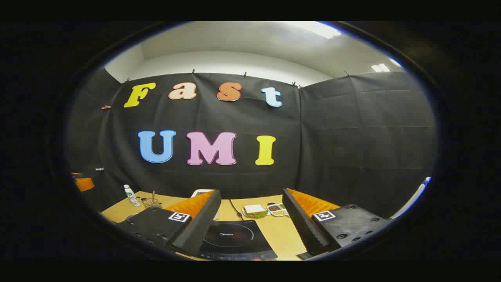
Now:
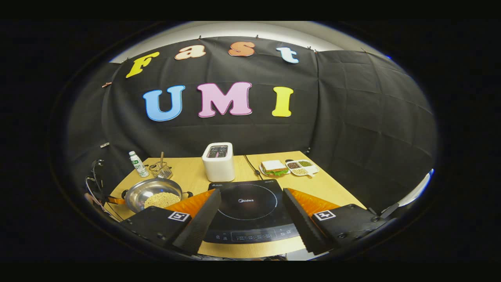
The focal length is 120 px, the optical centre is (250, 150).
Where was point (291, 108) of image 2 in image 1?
[274, 156]
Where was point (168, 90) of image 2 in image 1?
[160, 133]
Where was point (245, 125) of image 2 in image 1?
[230, 174]
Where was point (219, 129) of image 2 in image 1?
[206, 176]
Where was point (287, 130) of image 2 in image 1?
[270, 177]
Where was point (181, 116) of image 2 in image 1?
[171, 161]
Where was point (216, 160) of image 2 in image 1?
hidden
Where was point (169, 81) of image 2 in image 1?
[162, 122]
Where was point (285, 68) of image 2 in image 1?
[269, 113]
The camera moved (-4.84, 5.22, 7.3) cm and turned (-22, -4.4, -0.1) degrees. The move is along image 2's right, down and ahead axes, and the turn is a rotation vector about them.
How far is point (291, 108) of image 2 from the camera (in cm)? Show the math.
Same point in image 1: (274, 156)
Lens distortion: too large to triangulate
Depth ≈ 75.6 cm
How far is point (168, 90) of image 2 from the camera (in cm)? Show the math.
Same point in image 1: (160, 133)
Lens distortion: too large to triangulate
Depth ≈ 51.8 cm
